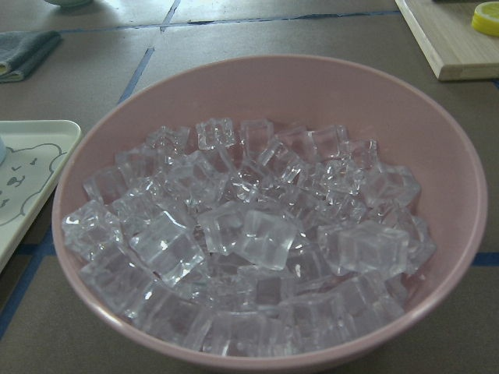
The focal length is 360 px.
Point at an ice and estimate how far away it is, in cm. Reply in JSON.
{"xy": [215, 132], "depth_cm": 24.3}
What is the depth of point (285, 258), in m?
0.18
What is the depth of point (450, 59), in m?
0.37
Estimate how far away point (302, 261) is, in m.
0.18
